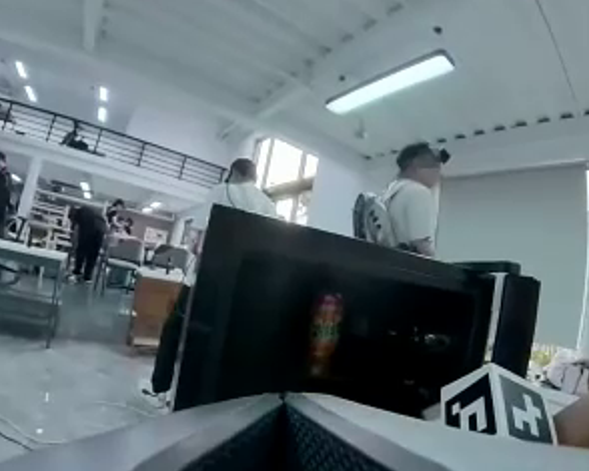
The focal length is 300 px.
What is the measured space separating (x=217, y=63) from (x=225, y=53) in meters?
0.20

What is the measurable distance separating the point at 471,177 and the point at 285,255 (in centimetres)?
380.7

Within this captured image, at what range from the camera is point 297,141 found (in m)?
3.70

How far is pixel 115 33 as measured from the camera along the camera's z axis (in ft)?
7.60

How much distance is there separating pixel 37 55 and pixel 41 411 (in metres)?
4.37

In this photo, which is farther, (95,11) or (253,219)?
(95,11)

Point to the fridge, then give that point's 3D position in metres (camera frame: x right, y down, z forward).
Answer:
[329, 317], at (0.062, 0.145, 0.522)

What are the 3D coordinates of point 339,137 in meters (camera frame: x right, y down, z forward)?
(0.603, -1.310, 3.928)

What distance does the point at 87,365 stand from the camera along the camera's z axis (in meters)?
1.91

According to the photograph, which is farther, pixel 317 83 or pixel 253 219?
pixel 317 83

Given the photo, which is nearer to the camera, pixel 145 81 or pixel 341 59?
pixel 341 59

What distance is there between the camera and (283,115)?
353.0 cm

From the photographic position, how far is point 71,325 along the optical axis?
253.7cm

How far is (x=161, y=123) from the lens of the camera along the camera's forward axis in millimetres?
4176

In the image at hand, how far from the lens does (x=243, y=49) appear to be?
2.48 meters

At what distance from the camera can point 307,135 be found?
3761mm

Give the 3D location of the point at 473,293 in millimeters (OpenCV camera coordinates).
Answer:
(238, 76, 368)

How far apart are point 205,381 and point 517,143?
3.65 meters
